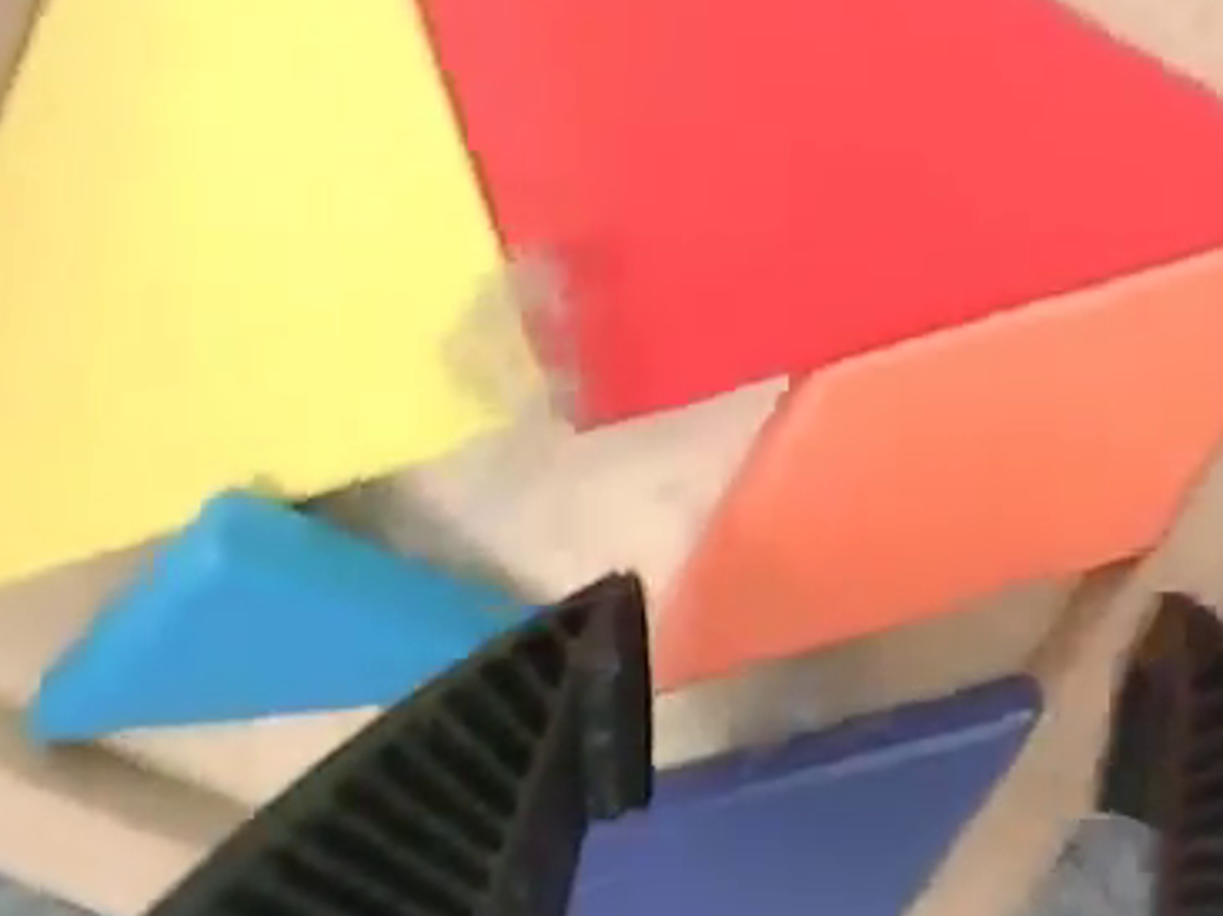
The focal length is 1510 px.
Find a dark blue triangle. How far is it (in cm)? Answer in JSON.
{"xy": [770, 874], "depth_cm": 15.5}
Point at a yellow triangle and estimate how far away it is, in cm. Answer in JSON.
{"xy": [205, 229], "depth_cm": 13.1}
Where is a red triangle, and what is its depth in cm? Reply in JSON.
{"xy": [770, 58], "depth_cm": 12.9}
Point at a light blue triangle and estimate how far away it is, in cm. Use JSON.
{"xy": [252, 610], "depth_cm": 13.7}
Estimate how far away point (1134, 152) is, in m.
0.132
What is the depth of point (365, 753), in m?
0.101
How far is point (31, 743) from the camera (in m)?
0.150
